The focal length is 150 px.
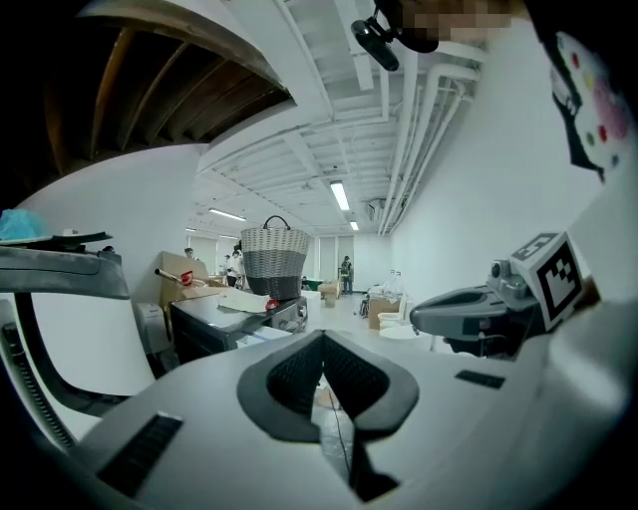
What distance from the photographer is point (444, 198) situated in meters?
1.35

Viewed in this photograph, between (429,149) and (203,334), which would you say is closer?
(203,334)

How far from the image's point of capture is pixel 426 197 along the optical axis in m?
1.88

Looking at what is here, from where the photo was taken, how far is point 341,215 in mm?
3853

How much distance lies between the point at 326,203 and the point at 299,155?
211.7 centimetres

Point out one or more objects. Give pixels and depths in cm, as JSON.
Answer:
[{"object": "drawer", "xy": [264, 335], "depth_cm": 49.5}, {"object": "machine", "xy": [224, 324], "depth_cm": 44.6}, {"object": "wicker basket", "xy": [275, 262], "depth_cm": 79.9}]

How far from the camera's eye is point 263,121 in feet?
3.55

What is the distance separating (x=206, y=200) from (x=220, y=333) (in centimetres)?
423.5

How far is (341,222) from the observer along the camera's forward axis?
14.453 ft

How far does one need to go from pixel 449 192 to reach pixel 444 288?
105.0 cm

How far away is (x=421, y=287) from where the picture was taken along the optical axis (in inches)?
83.29

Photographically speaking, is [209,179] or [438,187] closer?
[438,187]

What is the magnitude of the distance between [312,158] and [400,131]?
125.4 cm

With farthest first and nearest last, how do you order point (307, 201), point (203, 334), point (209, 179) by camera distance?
point (307, 201), point (209, 179), point (203, 334)

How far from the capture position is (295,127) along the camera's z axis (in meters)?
1.21

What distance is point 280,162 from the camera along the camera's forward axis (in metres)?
2.13

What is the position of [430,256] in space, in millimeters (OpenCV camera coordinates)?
(1573, -2, 1840)

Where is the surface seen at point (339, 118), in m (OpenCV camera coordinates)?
(0.190, -1.274, 1.081)
